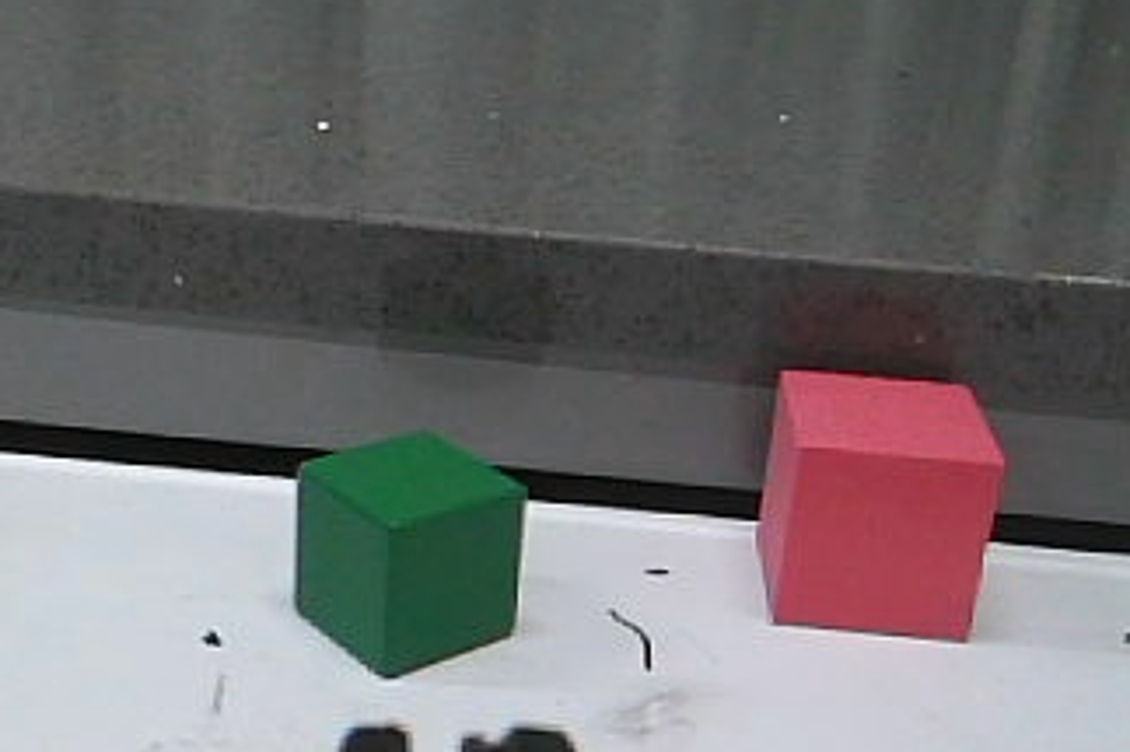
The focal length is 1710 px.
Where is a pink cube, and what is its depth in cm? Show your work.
Position in the image: (879, 501)
Edge pixels: (867, 631), (893, 381)
Apparent span = √((893 − 867)² + (631 − 381)²) = 251 px
Physical span ≈ 8.1 cm
Depth = focal length × physical span / apparent span = 1710 × 8.1 / 251 = 55.2 cm
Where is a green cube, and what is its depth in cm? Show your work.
Position in the image: (407, 522)
Edge pixels: (412, 435), (412, 669)
Apparent span = 669 − 435 = 234 px
Physical span ≈ 7.0 cm
Depth = focal length × physical span / apparent span = 1710 × 7.0 / 234 = 51.2 cm
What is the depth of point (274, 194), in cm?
58.1
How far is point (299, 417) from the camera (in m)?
0.599
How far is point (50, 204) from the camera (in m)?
0.569
